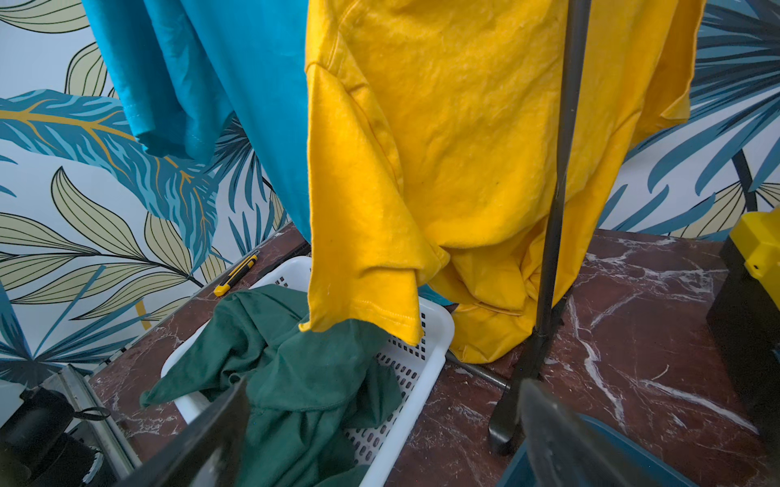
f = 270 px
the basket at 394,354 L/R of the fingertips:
Right.
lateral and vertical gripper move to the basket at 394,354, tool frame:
Right: 14 millimeters, down: 245 millimeters.
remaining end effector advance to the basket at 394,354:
240 millimeters.
